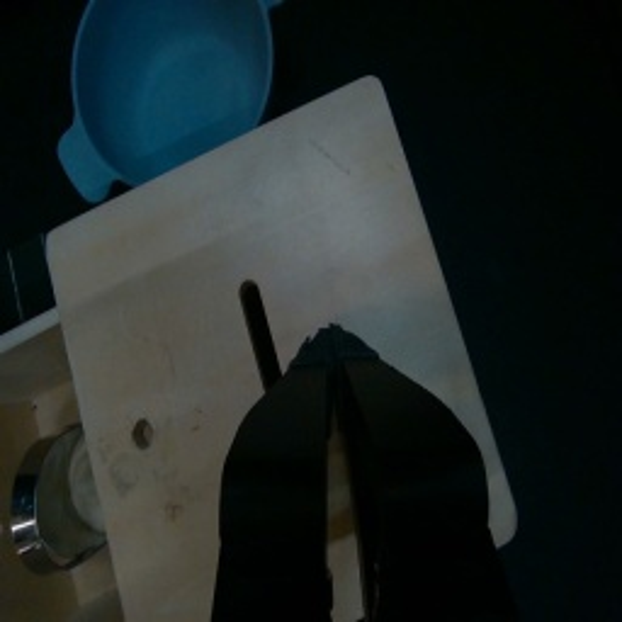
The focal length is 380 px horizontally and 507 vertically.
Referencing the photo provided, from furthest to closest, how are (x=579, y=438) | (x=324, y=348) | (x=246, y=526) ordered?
1. (x=579, y=438)
2. (x=324, y=348)
3. (x=246, y=526)

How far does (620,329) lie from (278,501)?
26.5 centimetres

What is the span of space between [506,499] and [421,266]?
7.7cm

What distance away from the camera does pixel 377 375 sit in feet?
0.347

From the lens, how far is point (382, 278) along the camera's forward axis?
0.155 m

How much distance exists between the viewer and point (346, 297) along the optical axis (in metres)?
0.154

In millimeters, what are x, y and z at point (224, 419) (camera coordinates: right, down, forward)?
(-35, 33, 153)

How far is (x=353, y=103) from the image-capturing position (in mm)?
161

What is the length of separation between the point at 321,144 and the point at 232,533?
123 millimetres

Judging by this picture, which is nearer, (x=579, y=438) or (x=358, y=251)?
(x=358, y=251)

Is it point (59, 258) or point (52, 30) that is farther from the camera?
point (52, 30)

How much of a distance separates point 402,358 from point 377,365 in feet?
0.149

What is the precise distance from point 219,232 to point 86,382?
7.2cm

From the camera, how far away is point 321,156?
15.9 centimetres

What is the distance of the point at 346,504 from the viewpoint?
14.8 centimetres

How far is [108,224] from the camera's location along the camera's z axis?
0.160 metres

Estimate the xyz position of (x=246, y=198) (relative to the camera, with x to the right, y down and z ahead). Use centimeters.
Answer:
(-2.7, -3.5, 15.8)

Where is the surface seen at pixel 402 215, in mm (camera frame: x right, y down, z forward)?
(37, -30, 156)

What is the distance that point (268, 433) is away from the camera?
0.272 feet

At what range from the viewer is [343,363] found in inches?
4.53

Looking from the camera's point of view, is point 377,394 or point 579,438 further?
point 579,438

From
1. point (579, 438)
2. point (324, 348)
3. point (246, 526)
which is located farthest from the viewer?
point (579, 438)
